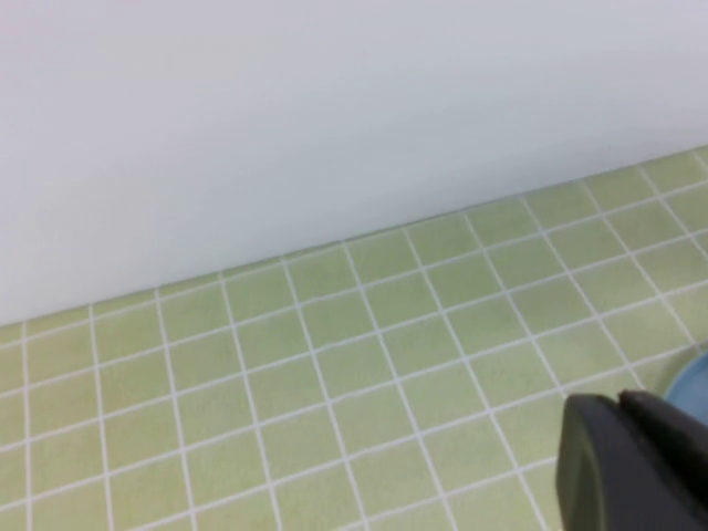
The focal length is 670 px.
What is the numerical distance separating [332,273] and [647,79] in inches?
12.03

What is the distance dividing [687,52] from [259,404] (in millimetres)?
439

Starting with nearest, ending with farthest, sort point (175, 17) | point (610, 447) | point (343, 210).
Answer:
point (610, 447)
point (175, 17)
point (343, 210)

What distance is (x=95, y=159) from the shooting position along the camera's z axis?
463mm

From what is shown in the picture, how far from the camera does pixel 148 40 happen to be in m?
0.411

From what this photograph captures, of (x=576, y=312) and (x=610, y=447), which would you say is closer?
(x=610, y=447)

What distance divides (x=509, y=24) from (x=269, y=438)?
1.119ft

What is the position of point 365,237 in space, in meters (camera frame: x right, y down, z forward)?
(0.008, -0.031, 0.616)

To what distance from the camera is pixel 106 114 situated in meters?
0.440

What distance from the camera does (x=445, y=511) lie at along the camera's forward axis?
0.450 metres

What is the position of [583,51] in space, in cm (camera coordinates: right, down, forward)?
(17.1, -16.6, 51.0)

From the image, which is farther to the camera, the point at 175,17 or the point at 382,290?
the point at 382,290

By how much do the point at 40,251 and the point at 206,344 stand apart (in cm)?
14.3

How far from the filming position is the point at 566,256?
0.584 metres

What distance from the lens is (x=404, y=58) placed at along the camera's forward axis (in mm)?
470

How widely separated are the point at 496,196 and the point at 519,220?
0.031 m

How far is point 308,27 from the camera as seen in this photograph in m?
0.432

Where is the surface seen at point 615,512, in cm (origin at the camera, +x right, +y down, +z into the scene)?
(2.9, 2.7, 7.6)

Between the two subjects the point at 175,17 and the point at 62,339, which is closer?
the point at 175,17

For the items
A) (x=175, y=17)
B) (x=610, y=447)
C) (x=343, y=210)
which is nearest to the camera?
(x=610, y=447)

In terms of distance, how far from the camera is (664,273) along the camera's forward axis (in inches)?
22.13

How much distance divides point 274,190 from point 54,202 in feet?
0.518

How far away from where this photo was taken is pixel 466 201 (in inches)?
23.74
